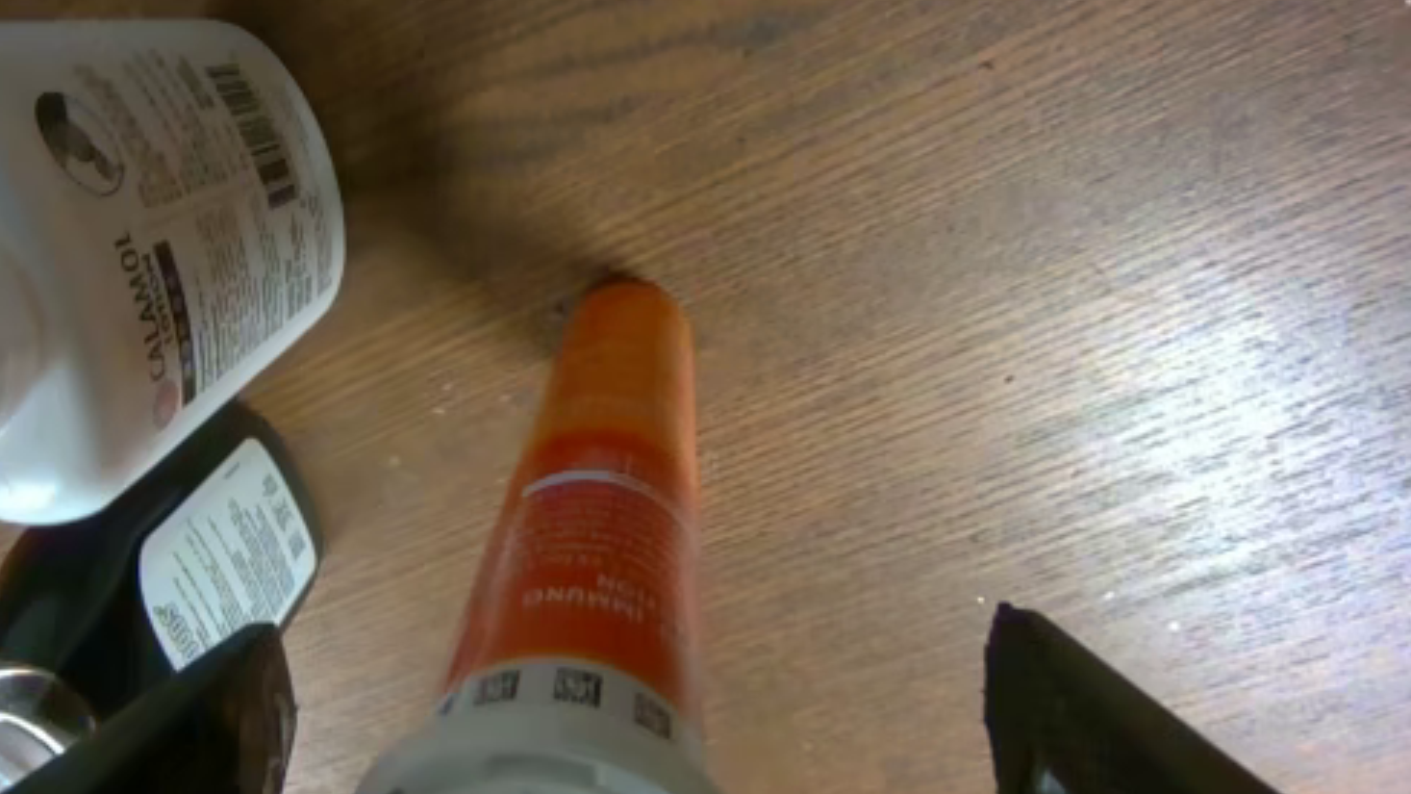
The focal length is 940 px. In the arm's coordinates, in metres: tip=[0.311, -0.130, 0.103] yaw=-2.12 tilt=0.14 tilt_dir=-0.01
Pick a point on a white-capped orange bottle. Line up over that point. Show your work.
White-capped orange bottle: pixel (546, 766)
Spot straight below the gripper: (640, 336)
Offset right in the image ≈ -0.002 m
Offset up in the image ≈ 0.011 m, ignoring height (the point only appears below the landing spot because of the viewpoint)
Image right, in the arm's axes = (cos(yaw), sin(yaw)) = (cos(-2.12), sin(-2.12)) = (-0.522, -0.853)
Image up, in the arm's axes = (-sin(yaw), cos(yaw)) = (0.853, -0.522)
Move = offset right · image right + offset up · image up = -0.002 · (-0.522, -0.853) + 0.011 · (0.853, -0.522) = (0.010, -0.004) m
New position = tip + move = (0.311, -0.130) + (0.010, -0.004) = (0.321, -0.134) m
Length of the move = √(0.010² + (-0.004)²) = 0.011 m
Lined up already (within 0.02 m)? 0.011 < 0.02, so yes
